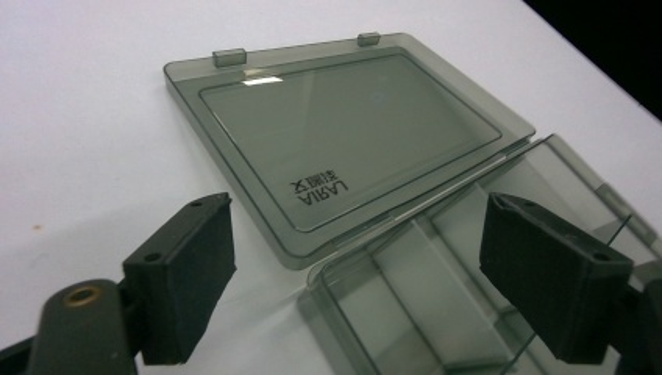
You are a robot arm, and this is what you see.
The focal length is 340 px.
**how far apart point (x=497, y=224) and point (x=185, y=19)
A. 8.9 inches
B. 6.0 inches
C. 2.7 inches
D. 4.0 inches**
A

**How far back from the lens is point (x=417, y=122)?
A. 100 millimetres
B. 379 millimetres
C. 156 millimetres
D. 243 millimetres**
D

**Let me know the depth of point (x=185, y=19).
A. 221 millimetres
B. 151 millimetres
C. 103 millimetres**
A

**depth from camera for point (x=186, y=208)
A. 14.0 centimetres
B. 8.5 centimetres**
B

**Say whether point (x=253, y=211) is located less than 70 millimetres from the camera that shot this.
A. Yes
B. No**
B

